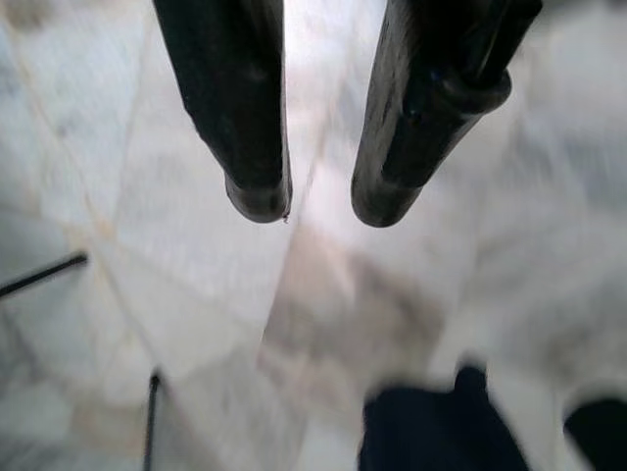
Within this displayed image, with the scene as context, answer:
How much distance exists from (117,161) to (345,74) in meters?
0.420

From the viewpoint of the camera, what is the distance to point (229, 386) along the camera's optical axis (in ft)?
2.586

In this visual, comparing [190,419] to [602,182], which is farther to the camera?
[190,419]

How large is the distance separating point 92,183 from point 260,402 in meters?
0.530

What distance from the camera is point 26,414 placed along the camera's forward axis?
0.864 meters

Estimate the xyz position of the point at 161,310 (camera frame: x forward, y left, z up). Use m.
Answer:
(0.763, 0.300, -0.136)

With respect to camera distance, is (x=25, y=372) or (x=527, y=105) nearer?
(x=527, y=105)

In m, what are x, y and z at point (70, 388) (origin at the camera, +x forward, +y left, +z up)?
(0.837, 0.530, -0.319)

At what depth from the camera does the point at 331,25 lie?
1.901ft

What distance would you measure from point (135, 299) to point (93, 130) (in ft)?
1.062

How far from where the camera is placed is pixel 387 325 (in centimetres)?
70.1

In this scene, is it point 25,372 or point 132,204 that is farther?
point 25,372

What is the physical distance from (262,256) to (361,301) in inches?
7.65

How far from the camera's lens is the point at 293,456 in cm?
82.0

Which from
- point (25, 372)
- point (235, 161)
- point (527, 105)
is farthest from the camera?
point (25, 372)

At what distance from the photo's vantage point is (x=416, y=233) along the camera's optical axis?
25.53 inches

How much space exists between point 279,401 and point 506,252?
0.511 m

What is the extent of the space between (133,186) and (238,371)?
40.3 centimetres

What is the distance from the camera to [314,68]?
599 millimetres

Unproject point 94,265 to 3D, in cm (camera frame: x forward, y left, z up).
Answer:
(75.9, 43.0, -4.8)

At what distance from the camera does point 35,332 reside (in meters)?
0.816

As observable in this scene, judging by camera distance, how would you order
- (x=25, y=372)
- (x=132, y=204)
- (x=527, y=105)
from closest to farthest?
1. (x=527, y=105)
2. (x=132, y=204)
3. (x=25, y=372)

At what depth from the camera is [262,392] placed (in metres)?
0.781
